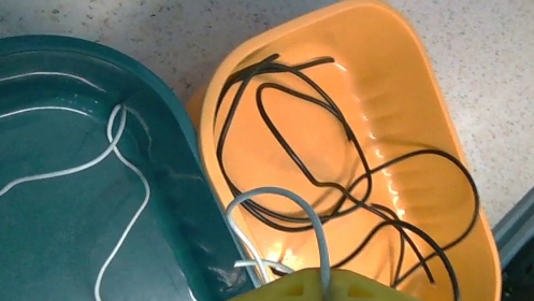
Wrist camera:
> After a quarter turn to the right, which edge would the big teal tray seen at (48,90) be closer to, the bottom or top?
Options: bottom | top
top
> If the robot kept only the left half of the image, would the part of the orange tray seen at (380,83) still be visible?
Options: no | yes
no
